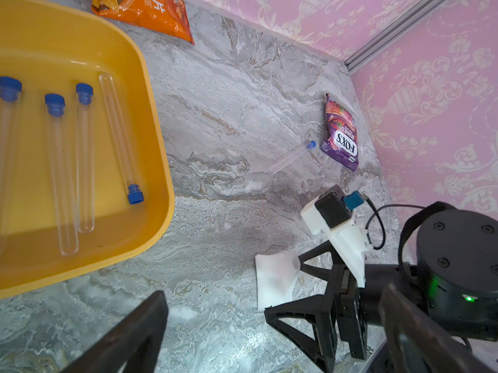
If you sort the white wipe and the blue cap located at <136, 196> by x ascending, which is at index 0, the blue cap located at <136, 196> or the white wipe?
The blue cap.
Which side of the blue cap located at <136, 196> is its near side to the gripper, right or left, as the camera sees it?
Right.
